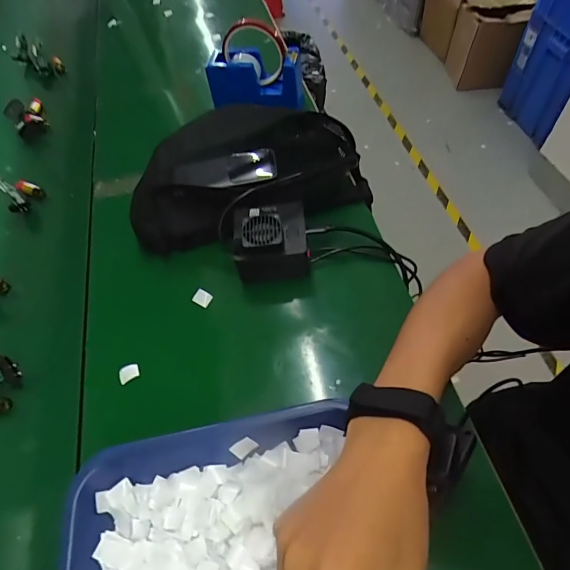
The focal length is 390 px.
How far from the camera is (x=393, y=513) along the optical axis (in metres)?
0.20

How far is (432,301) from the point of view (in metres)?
0.36

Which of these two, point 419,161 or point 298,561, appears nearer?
point 298,561

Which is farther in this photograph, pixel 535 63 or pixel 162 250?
pixel 535 63

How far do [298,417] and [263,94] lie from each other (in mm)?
465

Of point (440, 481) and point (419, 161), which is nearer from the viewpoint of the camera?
point (440, 481)

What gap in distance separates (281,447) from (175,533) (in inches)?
4.03

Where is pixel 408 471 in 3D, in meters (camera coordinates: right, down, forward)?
(0.070, 0.106, 0.224)

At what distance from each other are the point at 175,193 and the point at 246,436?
262 mm

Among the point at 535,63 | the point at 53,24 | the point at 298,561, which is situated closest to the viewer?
the point at 298,561

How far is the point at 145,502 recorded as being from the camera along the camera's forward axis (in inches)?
12.69

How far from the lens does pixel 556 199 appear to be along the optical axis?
4.772 feet

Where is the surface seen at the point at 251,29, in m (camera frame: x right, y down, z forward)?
(-0.045, -0.342, 0.528)

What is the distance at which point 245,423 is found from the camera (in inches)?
12.85

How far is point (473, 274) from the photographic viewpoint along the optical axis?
35.9cm

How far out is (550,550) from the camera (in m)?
0.31

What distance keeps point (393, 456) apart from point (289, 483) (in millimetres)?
118

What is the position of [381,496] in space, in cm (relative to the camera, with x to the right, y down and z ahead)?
(5.1, 11.3, 21.0)

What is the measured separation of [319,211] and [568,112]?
1374 mm

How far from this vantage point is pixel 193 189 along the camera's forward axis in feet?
1.40

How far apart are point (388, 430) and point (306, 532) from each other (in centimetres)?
7.9

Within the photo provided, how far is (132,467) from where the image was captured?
0.33 meters

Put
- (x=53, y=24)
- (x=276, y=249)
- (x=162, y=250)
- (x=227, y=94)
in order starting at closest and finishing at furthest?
(x=276, y=249), (x=162, y=250), (x=227, y=94), (x=53, y=24)
